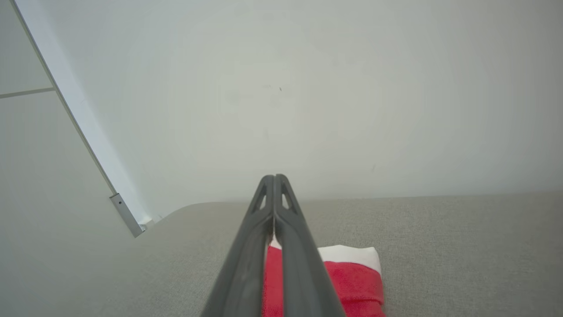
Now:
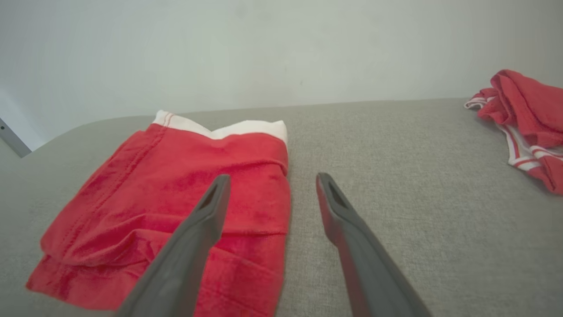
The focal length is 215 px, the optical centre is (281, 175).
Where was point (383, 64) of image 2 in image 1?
[460, 154]
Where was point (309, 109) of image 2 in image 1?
[388, 211]
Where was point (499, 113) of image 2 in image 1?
out of view
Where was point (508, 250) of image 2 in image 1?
out of view
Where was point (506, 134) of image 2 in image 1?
out of view
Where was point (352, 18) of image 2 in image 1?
[420, 118]
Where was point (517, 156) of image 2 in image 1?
out of view
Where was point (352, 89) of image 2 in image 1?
[428, 177]
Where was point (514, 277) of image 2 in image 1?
out of view
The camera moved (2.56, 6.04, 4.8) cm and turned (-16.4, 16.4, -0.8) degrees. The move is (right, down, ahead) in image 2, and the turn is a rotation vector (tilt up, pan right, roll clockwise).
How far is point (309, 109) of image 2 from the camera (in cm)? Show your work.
Same point in image 1: (388, 211)
Lens distortion: small
With the camera's turn undone = (388, 211) rotated by (16.4, -16.4, 0.8) degrees = (318, 149)
Parallax in y = 149 - 109 = 40 px
Pixels from centre = 149 - 175 = -26 px
Depth = (focal length * move down - pixels from centre * move ahead) / parallax = (215 * 6.04 - (-26) * 4.8) / 40 = (1298.6 - (-124.8)) / 40 = 1423.4 / 40 = 35.6 cm
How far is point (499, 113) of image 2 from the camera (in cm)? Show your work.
Same point in image 1: out of view, so can't triangulate
Estimated depth ≈ 23.6 cm
